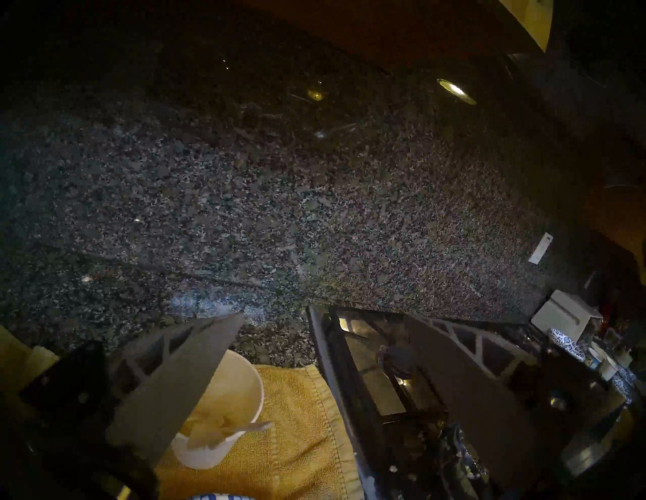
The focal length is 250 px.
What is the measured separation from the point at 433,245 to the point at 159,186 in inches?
22.88

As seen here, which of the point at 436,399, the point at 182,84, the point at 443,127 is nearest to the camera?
the point at 182,84

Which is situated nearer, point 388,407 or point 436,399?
point 388,407

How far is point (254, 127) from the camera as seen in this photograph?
0.37 metres

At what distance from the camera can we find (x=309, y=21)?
0.28m

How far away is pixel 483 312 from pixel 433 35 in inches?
33.44

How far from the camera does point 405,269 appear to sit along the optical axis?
59.4cm

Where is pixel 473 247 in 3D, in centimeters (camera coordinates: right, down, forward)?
(40.2, -0.8, 62.6)

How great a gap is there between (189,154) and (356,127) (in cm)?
27.7

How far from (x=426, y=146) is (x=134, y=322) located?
0.58 metres

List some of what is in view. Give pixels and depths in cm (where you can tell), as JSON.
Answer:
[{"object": "paper cup", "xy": [240, 384], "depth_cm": 21.7}, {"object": "white spoon", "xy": [244, 429]}]

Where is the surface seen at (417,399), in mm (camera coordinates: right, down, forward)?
(148, 231, 356)

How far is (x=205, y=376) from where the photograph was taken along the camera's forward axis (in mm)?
82

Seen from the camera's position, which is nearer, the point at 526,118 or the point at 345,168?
the point at 345,168

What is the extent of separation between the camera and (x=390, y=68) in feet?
1.16

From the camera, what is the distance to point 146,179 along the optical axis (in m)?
0.36

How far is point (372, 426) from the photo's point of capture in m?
0.29

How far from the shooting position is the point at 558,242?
0.75 meters
